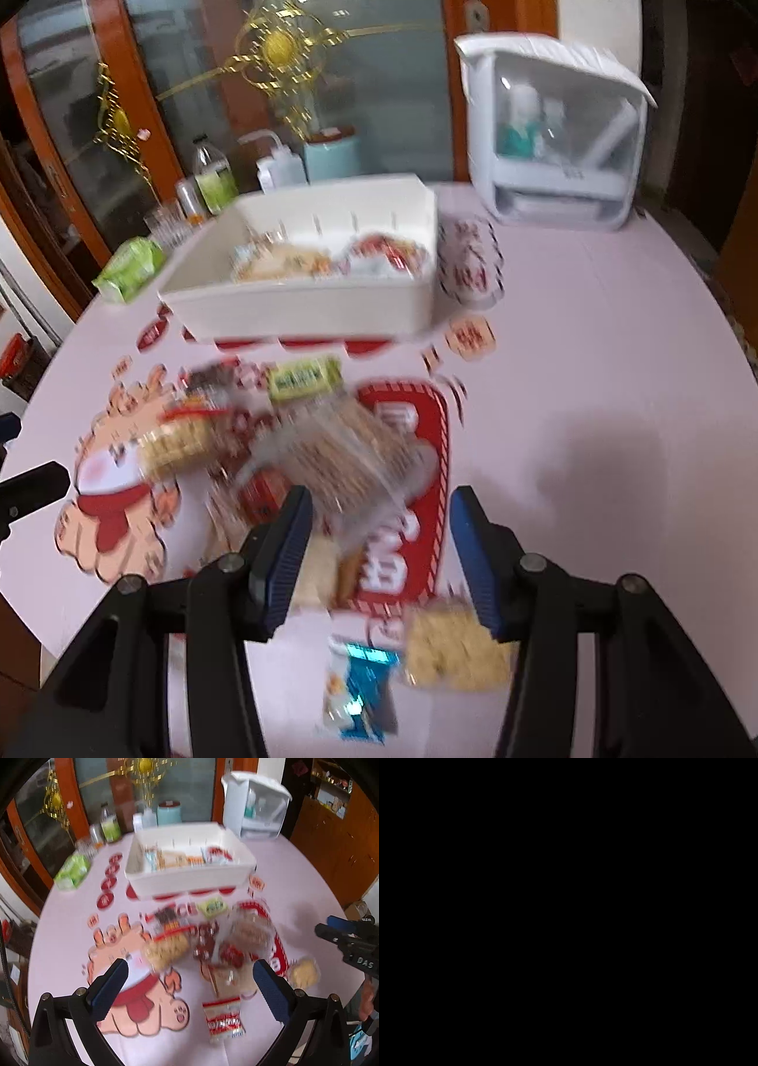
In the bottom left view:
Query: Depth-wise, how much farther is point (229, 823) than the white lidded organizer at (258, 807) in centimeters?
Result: about 10.7 cm
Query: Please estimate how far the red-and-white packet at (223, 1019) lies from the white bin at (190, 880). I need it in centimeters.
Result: about 30.0 cm
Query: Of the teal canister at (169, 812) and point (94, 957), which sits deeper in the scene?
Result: the teal canister at (169, 812)
